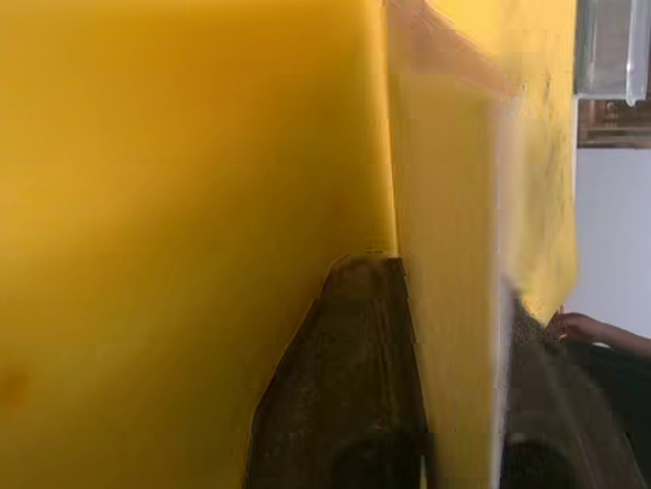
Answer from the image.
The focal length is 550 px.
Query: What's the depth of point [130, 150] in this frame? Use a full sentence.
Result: The distance between the lens and point [130, 150] is 6.5 cm.
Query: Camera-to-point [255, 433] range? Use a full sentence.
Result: Looking through the camera, point [255, 433] is about 6.3 cm away.
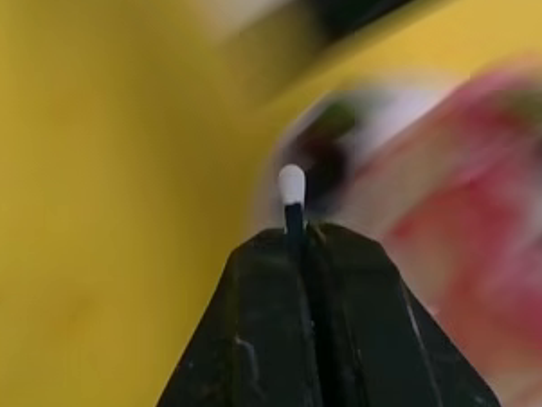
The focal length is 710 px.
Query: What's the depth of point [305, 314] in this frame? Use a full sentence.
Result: The distance between the lens and point [305, 314] is 7.4 cm.
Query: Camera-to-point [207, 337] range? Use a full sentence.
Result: Looking through the camera, point [207, 337] is about 7.3 cm away.
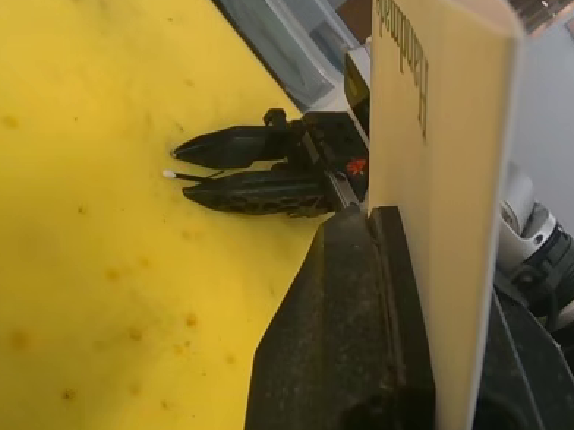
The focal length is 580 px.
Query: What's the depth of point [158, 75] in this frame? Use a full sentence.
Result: The distance between the lens and point [158, 75] is 30.2 cm.
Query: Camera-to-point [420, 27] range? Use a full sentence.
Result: Looking through the camera, point [420, 27] is about 6.4 cm away.
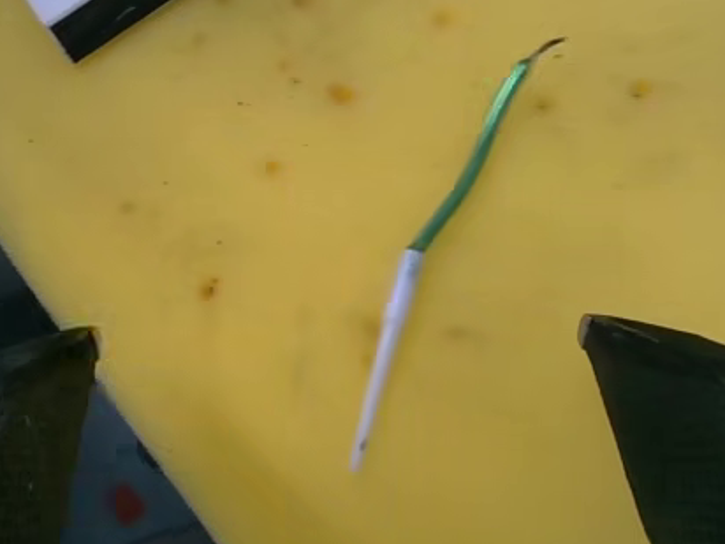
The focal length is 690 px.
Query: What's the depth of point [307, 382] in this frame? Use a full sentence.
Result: The distance between the lens and point [307, 382] is 13.4 cm.
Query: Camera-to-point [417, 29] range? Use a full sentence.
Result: Looking through the camera, point [417, 29] is about 16.2 cm away.
